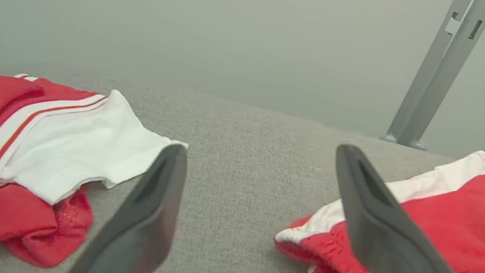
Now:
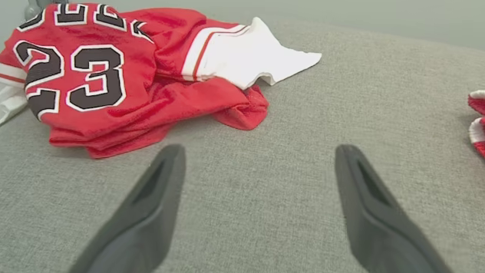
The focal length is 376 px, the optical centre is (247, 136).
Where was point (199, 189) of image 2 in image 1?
out of view
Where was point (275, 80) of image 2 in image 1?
[114, 183]
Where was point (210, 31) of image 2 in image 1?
[37, 109]
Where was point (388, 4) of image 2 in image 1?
[291, 73]
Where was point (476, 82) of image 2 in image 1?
hidden
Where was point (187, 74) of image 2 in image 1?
out of view
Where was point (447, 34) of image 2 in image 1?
[348, 108]
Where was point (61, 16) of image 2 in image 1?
out of view
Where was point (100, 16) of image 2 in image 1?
out of view
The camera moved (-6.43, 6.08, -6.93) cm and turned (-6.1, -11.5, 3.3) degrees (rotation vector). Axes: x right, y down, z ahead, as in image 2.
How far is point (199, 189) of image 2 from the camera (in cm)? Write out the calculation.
Match in image 1: out of view, so can't triangulate
Depth by eye: about 25.7 cm
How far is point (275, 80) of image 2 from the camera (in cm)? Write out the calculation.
Match in image 1: (114, 183)
Lens distortion: small
Corrected for the turn = (114, 183) rotated by (6.1, 11.5, -3.3) degrees = (197, 146)
Shift in x = 197 - 275 = -78 px
Pixels from centre = 197 - 247 = -50 px
Depth = (focal length * move right - pixels from centre * move ahead) / shift = (376 * (-6.43) - (-50) * (-6.93)) / (-78) = (-2417.68 - 346.5) / (-78) = -2764.18 / (-78) = 35.4 cm
